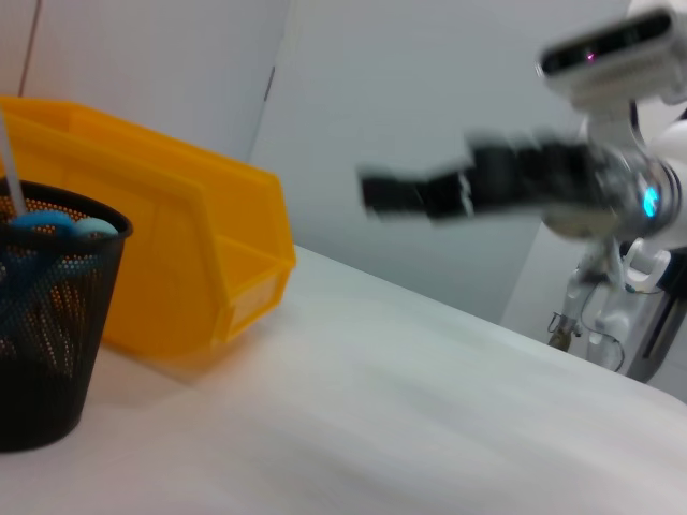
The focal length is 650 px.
<question>The spot at [578, 479] vs the spot at [98, 270]: is the first one farther from the camera?</question>
<answer>Yes</answer>
<question>From the camera's point of view, which is nearer: the spot at [681, 334] or the spot at [113, 176]?</question>
<answer>The spot at [113, 176]</answer>
<question>Need depth of the spot at [220, 371] from the camera. Give it in meters.</question>
<answer>~0.434 metres</answer>
<question>Farther one, the spot at [81, 124] or the spot at [385, 86]?</question>
<answer>The spot at [385, 86]</answer>
